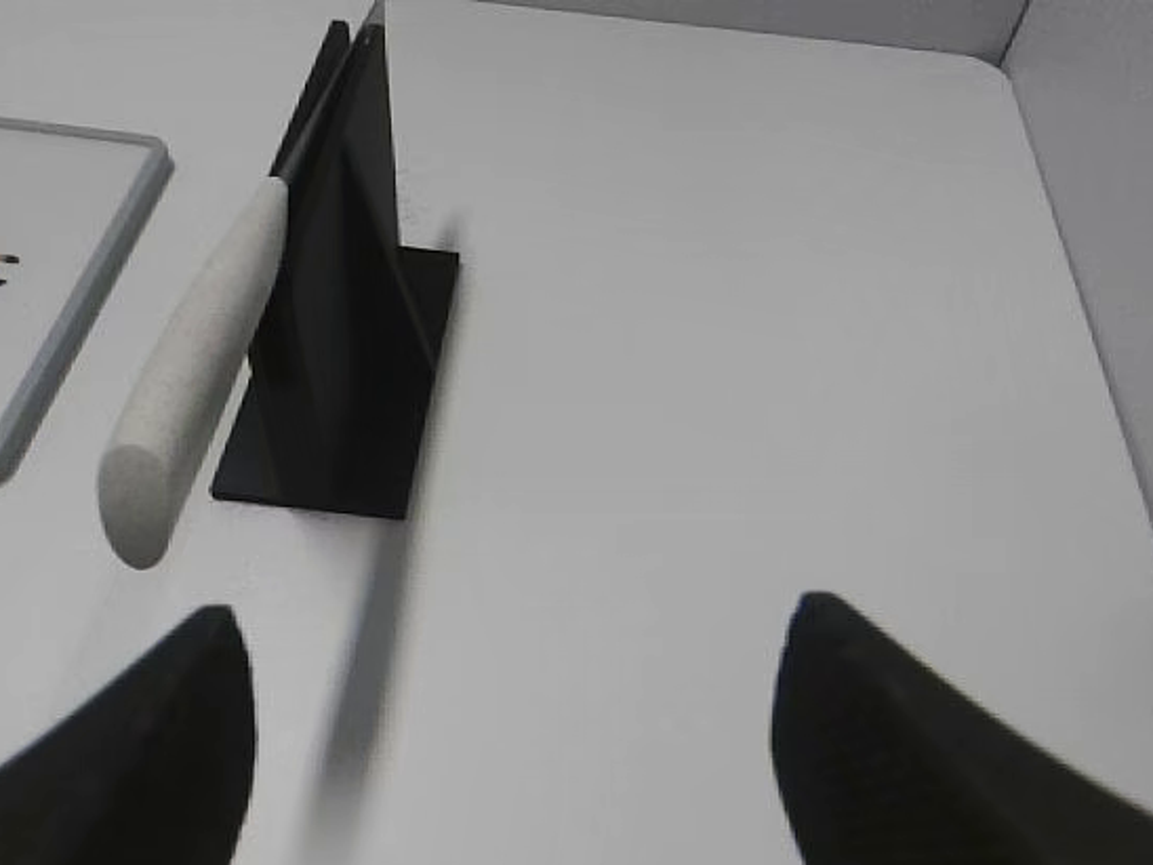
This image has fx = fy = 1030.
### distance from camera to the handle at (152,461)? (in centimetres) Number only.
25

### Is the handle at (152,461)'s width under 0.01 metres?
no

